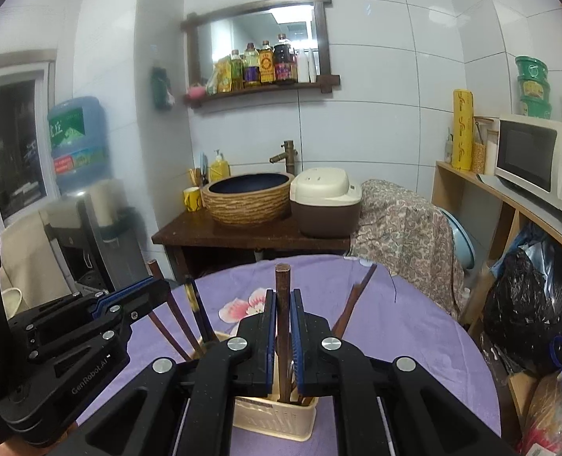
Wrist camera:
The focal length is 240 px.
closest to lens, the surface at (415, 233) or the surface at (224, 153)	The surface at (415, 233)
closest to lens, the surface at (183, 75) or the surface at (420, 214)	The surface at (420, 214)
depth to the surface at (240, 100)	106.0 cm
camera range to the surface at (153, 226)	96.2 cm
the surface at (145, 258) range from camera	105.4 cm
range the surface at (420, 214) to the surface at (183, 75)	127.5 cm
